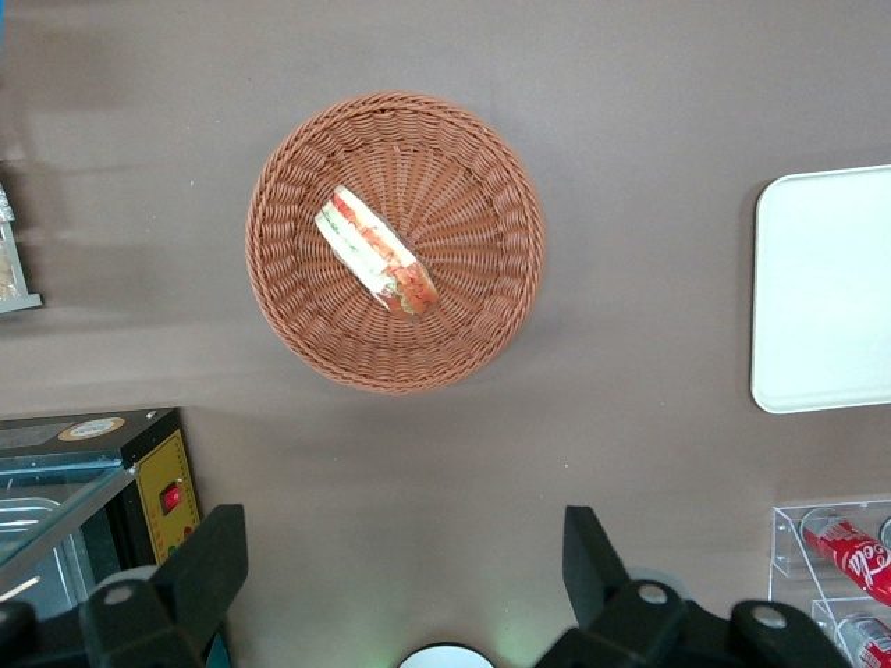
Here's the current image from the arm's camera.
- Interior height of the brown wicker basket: 5 centimeters
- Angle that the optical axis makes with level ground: 78°
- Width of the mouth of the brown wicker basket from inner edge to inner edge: 28 centimeters
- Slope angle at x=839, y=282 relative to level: 0°
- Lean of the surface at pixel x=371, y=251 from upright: 44°
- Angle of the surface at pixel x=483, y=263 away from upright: 78°
